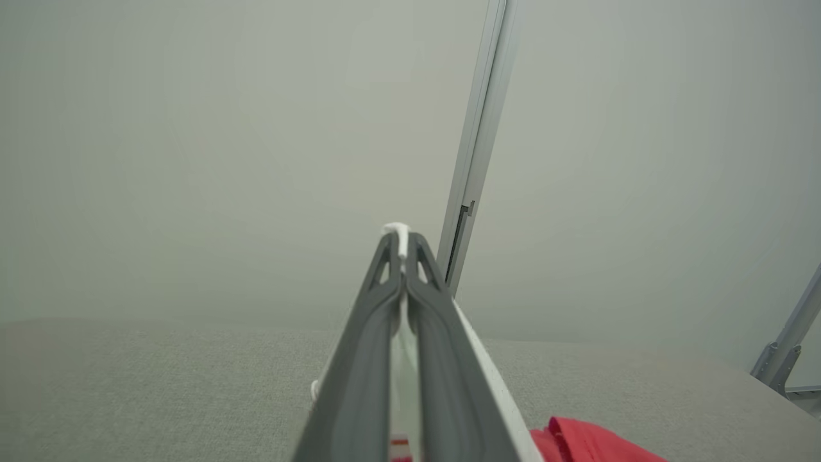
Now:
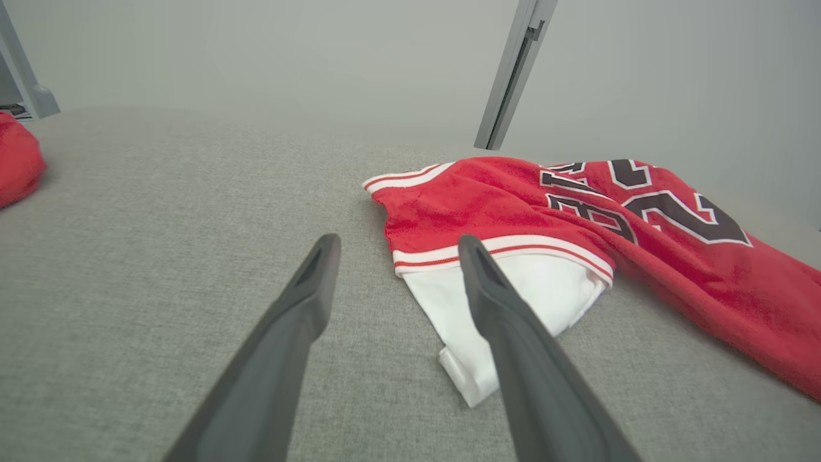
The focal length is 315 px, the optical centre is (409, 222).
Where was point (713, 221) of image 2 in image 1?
out of view
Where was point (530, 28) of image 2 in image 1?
[463, 206]
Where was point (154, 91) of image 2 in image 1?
[94, 274]
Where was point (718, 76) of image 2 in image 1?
[631, 232]
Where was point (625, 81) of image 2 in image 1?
[553, 243]
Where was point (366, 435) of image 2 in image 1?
out of view
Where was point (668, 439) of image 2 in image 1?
out of view
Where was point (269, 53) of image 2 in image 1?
[220, 239]
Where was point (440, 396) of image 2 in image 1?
out of view
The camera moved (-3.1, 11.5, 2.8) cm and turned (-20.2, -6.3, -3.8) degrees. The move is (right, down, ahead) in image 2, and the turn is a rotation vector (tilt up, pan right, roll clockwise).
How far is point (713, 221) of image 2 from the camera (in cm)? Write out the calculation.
Same point in image 1: out of view, so can't triangulate
Depth by eye ≈ 21.7 cm
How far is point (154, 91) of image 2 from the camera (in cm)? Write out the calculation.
Same point in image 1: (94, 274)
Lens distortion: too large to triangulate
Depth by eye ≈ 64.9 cm
